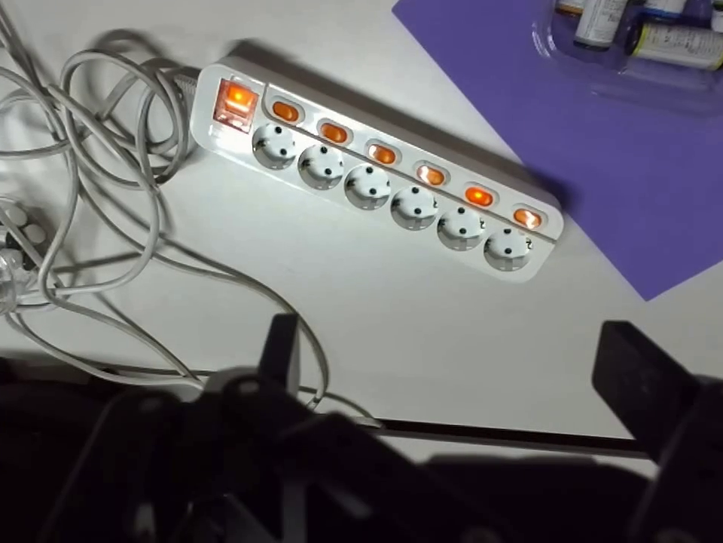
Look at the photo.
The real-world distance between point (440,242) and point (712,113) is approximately 21.8 cm.
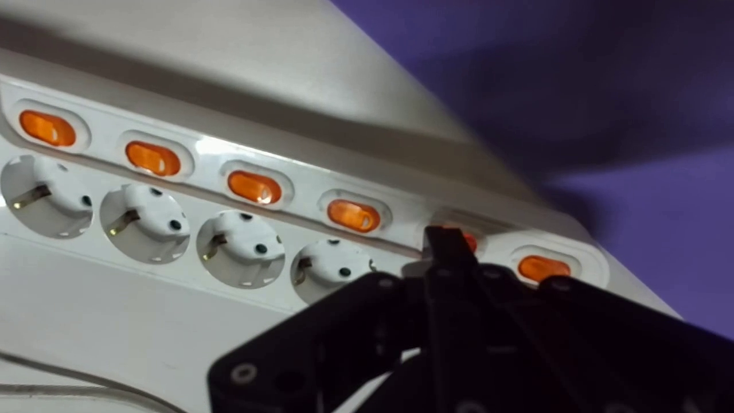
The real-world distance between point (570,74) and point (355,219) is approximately 11.0 cm.
